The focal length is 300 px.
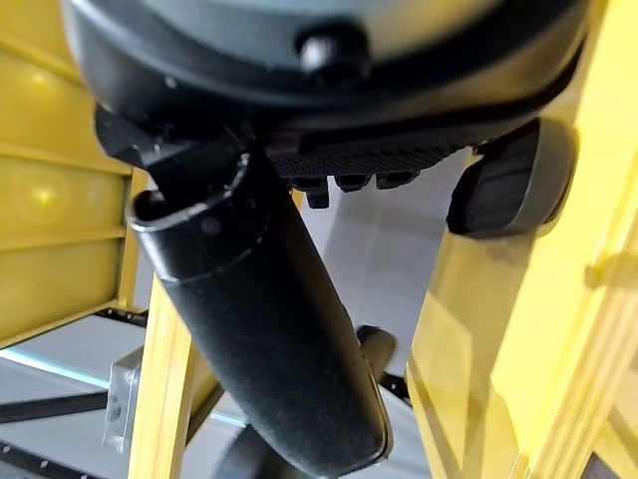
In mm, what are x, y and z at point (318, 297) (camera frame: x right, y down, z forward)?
(0, 11, 69)

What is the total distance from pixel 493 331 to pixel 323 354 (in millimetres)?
402

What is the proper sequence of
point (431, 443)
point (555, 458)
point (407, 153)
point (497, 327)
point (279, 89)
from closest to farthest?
point (279, 89)
point (407, 153)
point (555, 458)
point (497, 327)
point (431, 443)

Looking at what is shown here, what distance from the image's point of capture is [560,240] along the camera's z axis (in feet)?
1.01

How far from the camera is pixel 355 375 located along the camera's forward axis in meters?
0.08

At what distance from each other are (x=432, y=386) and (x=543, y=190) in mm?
398

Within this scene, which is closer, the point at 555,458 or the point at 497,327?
the point at 555,458

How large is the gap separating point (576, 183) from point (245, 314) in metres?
0.37

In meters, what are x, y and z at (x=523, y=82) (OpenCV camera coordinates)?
(0.036, -0.029, 0.052)

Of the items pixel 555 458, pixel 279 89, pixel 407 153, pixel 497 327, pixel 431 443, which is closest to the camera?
pixel 279 89

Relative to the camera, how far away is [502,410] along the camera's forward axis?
338 millimetres

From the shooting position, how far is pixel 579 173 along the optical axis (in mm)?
302

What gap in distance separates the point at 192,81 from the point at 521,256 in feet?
1.37

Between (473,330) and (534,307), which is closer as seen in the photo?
(534,307)

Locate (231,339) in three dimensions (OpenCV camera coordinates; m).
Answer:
(-0.019, 0.020, 0.065)

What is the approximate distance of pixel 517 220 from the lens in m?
0.32

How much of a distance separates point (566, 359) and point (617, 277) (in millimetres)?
81

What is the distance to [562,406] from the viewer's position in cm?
26.7

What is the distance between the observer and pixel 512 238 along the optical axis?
39.5 cm

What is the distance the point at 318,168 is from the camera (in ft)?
0.25

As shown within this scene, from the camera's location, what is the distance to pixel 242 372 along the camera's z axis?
6.9cm

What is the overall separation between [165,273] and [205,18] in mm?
43

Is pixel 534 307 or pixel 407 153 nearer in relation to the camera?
pixel 407 153
